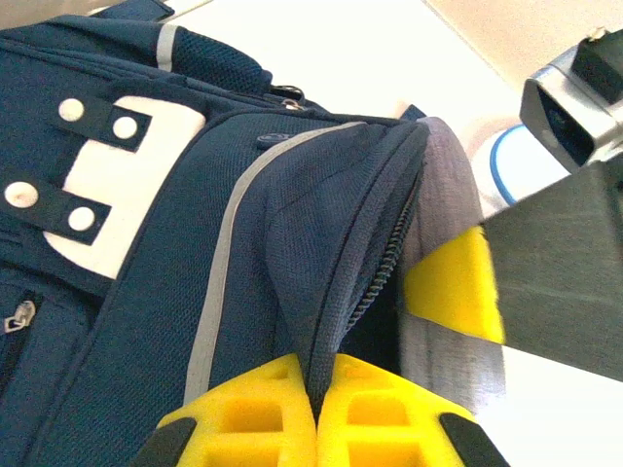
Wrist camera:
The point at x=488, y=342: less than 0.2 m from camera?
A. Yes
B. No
A

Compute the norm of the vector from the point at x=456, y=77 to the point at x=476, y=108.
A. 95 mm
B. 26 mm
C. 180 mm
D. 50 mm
D

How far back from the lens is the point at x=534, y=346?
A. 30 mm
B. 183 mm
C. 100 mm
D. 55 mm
C

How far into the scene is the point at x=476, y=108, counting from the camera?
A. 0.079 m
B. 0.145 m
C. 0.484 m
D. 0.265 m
C

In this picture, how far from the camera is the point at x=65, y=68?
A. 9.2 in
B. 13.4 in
A

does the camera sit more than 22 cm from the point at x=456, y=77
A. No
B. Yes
B

